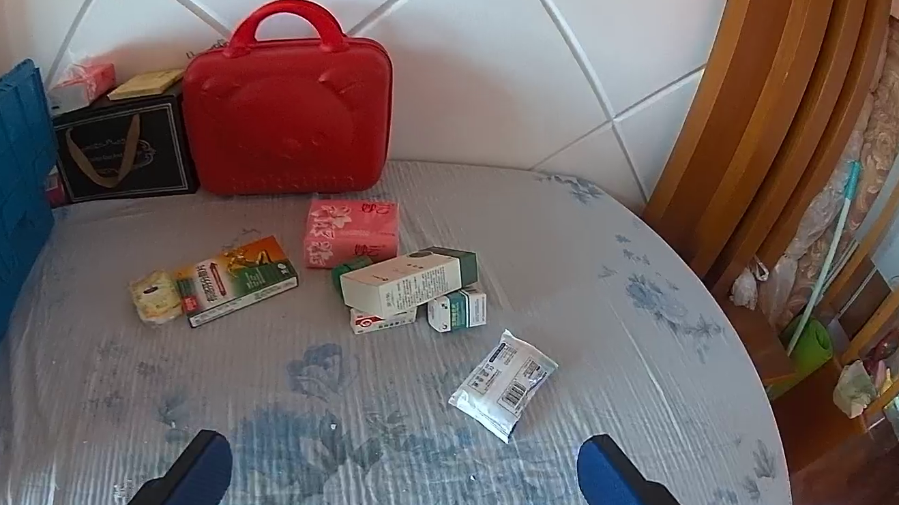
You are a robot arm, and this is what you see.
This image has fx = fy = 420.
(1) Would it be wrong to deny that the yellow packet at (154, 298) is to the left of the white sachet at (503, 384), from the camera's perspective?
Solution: Yes.
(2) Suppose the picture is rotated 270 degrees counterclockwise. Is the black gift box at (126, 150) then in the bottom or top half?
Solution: Top.
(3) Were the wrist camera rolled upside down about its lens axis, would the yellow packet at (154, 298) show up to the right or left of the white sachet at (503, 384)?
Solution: Right.
